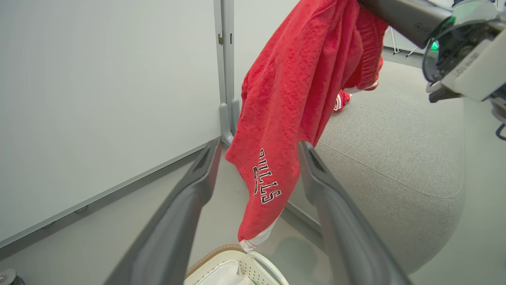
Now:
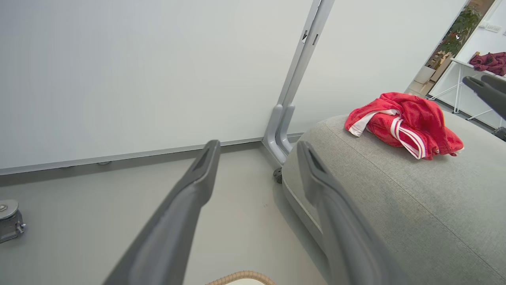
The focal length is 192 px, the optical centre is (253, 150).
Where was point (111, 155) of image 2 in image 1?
[86, 200]
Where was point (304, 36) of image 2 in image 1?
[219, 39]
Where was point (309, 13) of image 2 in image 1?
[215, 18]
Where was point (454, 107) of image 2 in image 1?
[394, 48]
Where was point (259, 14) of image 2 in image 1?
[170, 35]
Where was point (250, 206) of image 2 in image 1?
[226, 199]
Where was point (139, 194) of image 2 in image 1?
[124, 224]
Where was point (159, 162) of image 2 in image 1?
[133, 190]
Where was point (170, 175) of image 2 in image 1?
[146, 198]
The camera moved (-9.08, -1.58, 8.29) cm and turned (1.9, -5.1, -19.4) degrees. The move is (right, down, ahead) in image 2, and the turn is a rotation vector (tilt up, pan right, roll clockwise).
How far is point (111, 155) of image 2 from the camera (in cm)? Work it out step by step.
In image 1: (86, 200)
Lens distortion: too large to triangulate
Depth ≈ 57.0 cm
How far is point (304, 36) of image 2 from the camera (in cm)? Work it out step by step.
In image 1: (219, 39)
Lens distortion: small
Without the rotation = (219, 39) rotated by (-1.9, 5.1, 19.4) degrees = (273, 46)
Disparity in x = 273 - 304 = -31 px
Pixels from centre = 273 - 253 = 20 px
Depth = (focal length · move right - pixels from centre · move ahead) / disparity = (192 · (-9.08) - 20 · 8.29) / (-31) = (-1743.36 - 165.8) / (-31) = -1909.16 / (-31) = 61.6 cm
